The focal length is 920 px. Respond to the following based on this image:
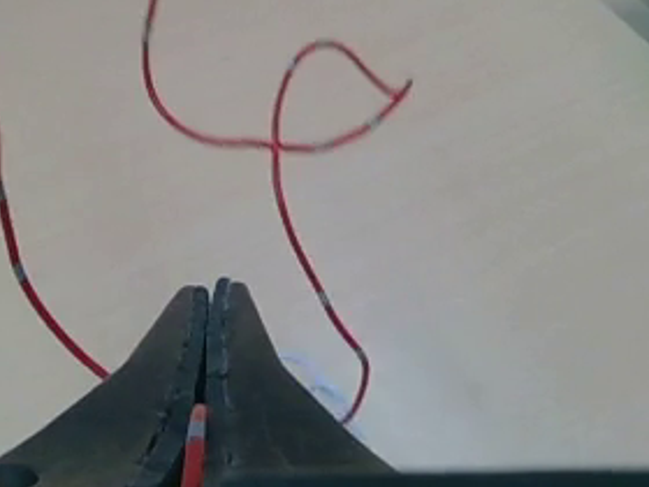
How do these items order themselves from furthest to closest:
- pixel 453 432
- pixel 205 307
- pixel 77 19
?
pixel 77 19 > pixel 453 432 > pixel 205 307

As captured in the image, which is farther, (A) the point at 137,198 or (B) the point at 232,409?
(A) the point at 137,198

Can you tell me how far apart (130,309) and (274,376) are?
192mm

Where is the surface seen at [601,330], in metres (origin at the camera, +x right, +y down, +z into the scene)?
(0.075, 0.023, 0.259)

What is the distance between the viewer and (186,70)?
34.9cm

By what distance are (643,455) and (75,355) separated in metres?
0.162

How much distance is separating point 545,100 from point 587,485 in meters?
0.289

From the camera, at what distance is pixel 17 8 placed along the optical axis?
391 millimetres

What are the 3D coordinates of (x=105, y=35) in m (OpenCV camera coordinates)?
(-0.091, -0.086, 0.370)

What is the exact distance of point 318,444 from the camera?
85 mm

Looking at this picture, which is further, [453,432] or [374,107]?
[374,107]

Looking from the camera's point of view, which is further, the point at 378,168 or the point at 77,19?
the point at 77,19

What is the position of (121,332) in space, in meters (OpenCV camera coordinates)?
(-0.063, 0.028, 0.283)

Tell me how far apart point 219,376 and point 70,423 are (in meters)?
0.019

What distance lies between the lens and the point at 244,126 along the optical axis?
326 mm

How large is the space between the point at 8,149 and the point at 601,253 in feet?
0.702

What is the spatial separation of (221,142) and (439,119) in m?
0.076

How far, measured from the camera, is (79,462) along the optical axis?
7.8cm

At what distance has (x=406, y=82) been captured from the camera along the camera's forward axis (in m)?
0.326

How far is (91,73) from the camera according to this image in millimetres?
357

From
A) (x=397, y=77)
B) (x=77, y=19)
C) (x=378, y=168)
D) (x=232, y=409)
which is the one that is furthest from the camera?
(x=77, y=19)

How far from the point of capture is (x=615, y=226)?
0.912 feet

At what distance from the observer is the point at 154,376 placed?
10.2cm
